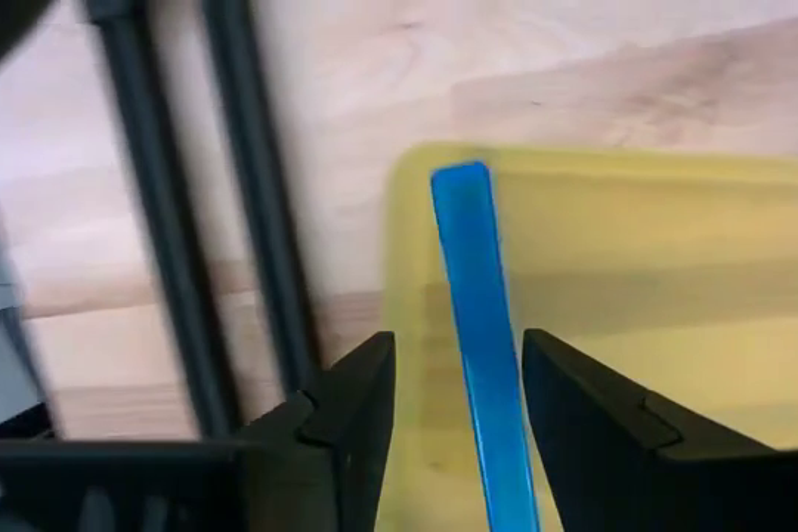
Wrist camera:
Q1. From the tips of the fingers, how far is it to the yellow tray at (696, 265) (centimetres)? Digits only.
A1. 16.9

